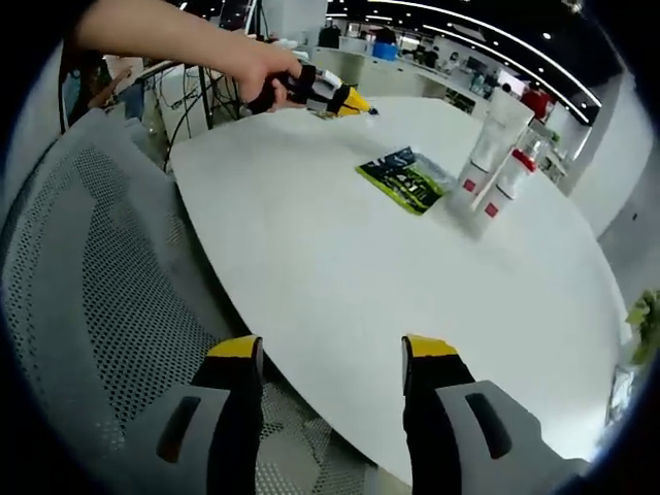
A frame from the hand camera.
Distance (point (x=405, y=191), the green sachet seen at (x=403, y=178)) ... 2.7 centimetres
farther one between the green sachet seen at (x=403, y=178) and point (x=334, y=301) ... The green sachet seen at (x=403, y=178)
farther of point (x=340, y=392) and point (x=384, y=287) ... Point (x=384, y=287)
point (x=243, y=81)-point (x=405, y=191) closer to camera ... Point (x=243, y=81)
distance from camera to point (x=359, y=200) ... 26.0 centimetres
